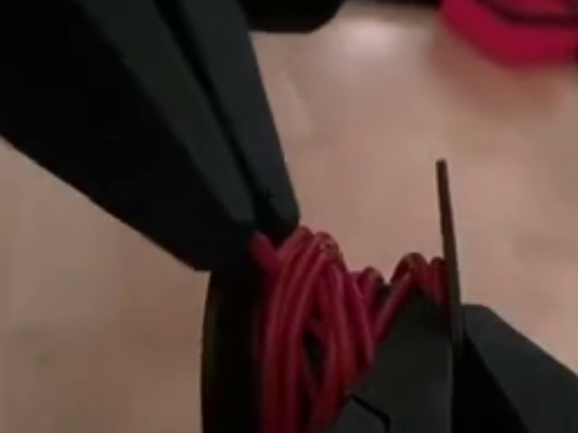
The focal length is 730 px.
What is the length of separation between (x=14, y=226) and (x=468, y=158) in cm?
27.8

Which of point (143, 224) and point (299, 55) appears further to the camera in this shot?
point (299, 55)

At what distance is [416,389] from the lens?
0.075 m

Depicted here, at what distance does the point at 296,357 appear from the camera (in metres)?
0.103

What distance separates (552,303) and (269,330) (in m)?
0.310

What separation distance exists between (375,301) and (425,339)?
0.023 metres

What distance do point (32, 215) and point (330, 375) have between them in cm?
29.3

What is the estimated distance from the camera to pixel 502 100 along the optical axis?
0.559 meters

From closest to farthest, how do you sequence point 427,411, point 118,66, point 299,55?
point 427,411
point 118,66
point 299,55

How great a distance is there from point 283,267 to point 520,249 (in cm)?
33.3

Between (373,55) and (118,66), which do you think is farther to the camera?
(373,55)

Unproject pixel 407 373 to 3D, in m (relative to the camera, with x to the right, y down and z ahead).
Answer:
(0.013, 0.017, 0.080)

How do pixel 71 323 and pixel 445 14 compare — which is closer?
pixel 71 323

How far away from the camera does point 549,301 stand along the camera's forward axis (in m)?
0.379

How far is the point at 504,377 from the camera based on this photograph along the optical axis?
3.04 inches

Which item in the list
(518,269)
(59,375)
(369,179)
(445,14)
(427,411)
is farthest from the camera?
(445,14)

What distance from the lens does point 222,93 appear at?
0.317 ft

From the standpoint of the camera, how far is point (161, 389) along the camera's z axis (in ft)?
0.981

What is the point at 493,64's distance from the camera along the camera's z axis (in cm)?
61.0

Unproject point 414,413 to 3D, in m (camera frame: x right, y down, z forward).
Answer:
(0.012, 0.019, 0.070)

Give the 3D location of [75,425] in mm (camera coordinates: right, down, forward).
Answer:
(-77, 77, 281)

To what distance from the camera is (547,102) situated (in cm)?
57.0

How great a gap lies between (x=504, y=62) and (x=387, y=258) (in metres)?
0.302
